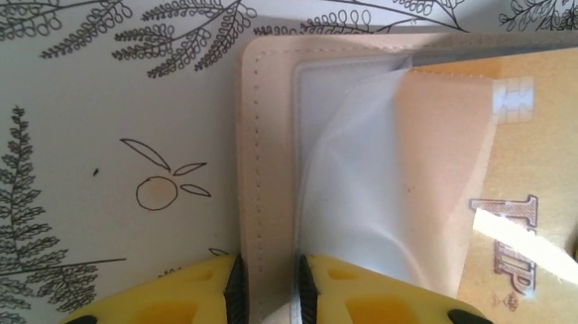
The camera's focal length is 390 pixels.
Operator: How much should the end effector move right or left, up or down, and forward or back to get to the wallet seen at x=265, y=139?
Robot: To land the fingertips on the wallet seen at x=265, y=139, translate the gripper 0.002 metres to the left, 0.033 metres up and 0.006 metres forward.
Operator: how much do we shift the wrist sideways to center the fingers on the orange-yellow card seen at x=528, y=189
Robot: Measured left/right from the fingertips, the orange-yellow card seen at x=528, y=189 sits 0.071 metres to the right.
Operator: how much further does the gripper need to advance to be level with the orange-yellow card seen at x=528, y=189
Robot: The remaining forward travel before the fingers are even with the orange-yellow card seen at x=528, y=189 is 0.018 metres.
